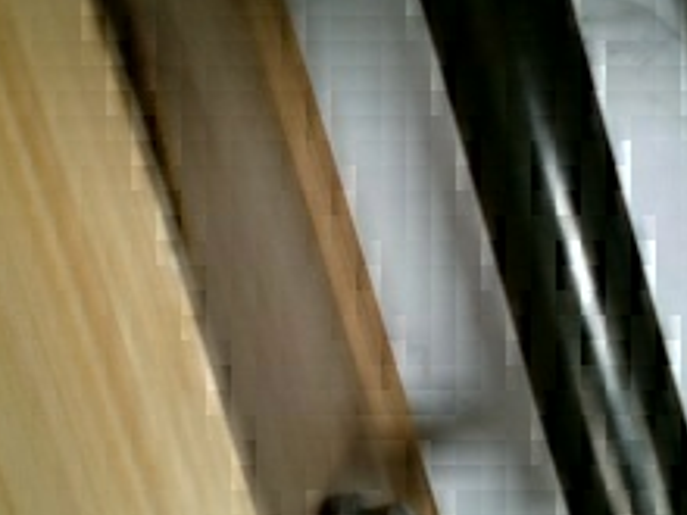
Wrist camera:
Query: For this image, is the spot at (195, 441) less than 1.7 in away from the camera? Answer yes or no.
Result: no
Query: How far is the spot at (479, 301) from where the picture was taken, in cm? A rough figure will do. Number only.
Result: 23
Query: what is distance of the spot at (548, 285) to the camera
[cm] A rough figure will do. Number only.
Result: 14
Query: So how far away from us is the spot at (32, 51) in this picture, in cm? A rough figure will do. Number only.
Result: 10
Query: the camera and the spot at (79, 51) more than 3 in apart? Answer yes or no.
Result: yes
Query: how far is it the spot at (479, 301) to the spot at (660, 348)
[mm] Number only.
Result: 89
